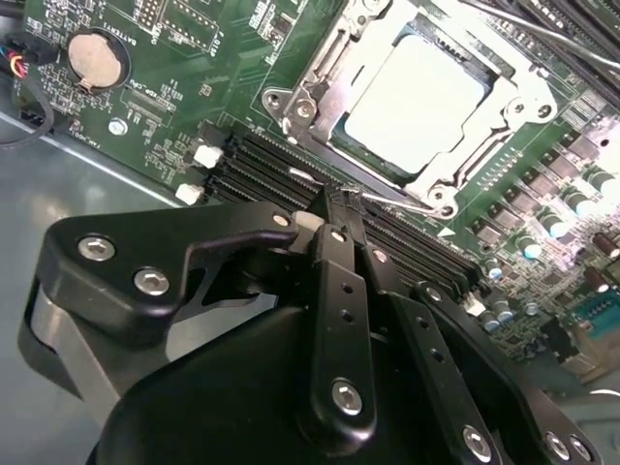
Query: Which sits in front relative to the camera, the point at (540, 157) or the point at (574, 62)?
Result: the point at (574, 62)
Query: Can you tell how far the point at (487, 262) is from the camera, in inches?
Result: approx. 7.6 inches
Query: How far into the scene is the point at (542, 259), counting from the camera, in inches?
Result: approx. 7.6 inches
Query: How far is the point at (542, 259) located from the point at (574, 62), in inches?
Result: approx. 3.7 inches
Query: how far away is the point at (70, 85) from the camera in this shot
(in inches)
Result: approx. 6.2 inches
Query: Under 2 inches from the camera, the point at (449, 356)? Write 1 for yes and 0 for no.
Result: 0
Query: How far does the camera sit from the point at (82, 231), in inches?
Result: approx. 2.8 inches
